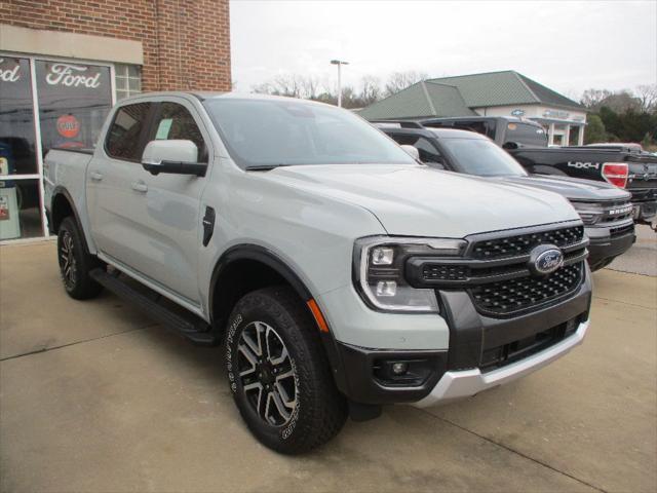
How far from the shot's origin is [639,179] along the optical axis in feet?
23.7

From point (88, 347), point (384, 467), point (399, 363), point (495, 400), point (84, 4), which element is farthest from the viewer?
point (84, 4)

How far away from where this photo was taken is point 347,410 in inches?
102

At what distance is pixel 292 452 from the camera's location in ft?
8.90

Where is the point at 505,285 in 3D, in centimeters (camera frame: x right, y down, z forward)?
(80, 17, 246)

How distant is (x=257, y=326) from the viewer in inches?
108

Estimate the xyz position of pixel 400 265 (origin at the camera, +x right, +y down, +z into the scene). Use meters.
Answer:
(0.30, 0.08, 2.24)

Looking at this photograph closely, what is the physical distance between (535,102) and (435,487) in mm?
42914

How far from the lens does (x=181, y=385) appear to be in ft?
11.7

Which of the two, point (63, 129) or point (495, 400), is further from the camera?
point (63, 129)

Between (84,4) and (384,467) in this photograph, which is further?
(84,4)

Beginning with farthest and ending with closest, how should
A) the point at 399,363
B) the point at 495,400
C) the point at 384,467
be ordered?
the point at 495,400 > the point at 384,467 > the point at 399,363

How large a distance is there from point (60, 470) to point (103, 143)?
2.92 meters

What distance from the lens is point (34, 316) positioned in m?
4.82

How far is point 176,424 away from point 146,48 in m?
7.39

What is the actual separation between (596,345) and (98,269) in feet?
14.3

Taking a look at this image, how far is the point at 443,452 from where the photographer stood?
2.88m

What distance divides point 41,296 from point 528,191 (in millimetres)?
4729

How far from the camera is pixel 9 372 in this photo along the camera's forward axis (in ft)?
12.2

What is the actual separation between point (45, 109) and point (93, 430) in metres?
6.70

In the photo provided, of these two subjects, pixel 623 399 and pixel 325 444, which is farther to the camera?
pixel 623 399

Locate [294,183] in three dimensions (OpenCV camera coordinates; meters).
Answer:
(-0.17, -0.32, 2.75)

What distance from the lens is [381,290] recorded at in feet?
7.37
